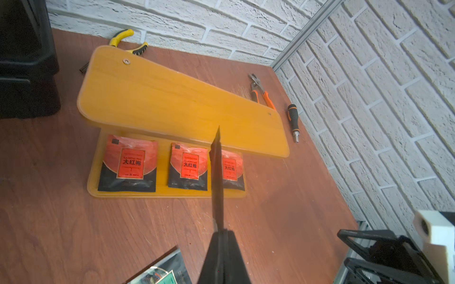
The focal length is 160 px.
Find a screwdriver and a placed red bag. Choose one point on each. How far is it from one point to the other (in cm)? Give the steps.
Screwdriver: pixel (293, 114), depth ≈ 61.1 cm
Placed red bag: pixel (128, 168), depth ≈ 26.4 cm
Gap in the image plane ≈ 44.7 cm
Depth gap = 61.1 - 26.4 = 34.7 cm
Total distance = √(gap in the image plane² + depth gap²) = √(44.7² + 34.7²) = 56.6 cm
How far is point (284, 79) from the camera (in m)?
0.76
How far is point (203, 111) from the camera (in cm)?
21.8
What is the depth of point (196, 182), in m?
0.32
